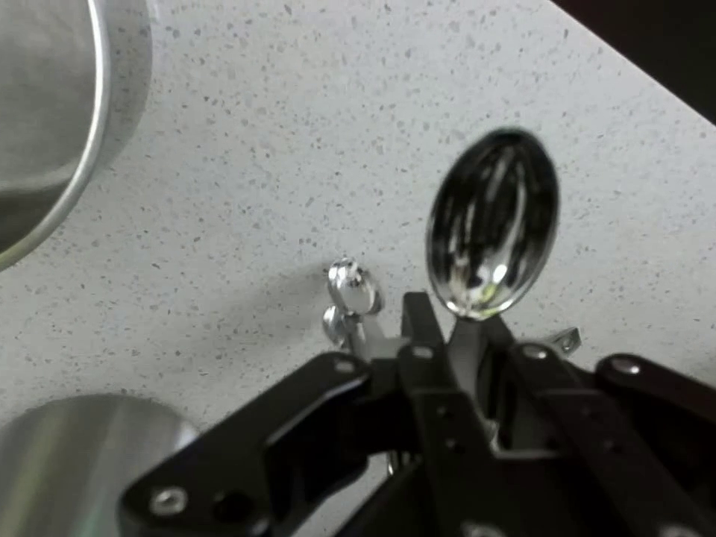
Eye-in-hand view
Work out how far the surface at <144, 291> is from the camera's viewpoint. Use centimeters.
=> 30.1 cm
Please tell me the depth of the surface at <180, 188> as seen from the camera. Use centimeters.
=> 28.3 cm
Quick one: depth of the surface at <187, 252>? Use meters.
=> 0.297 m
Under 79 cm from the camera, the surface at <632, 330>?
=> yes
